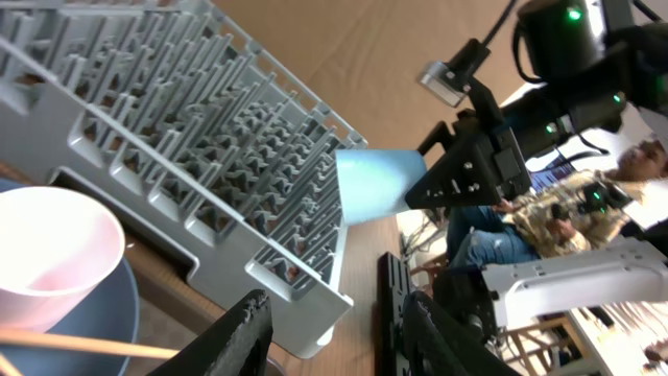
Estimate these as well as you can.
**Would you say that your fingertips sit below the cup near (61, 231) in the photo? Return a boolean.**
True

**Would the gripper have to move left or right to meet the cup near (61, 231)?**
Left

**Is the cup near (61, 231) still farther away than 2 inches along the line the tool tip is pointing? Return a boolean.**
True

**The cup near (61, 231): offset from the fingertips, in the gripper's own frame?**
Left 7.3 inches, then down 2.1 inches, then forward 4.6 inches

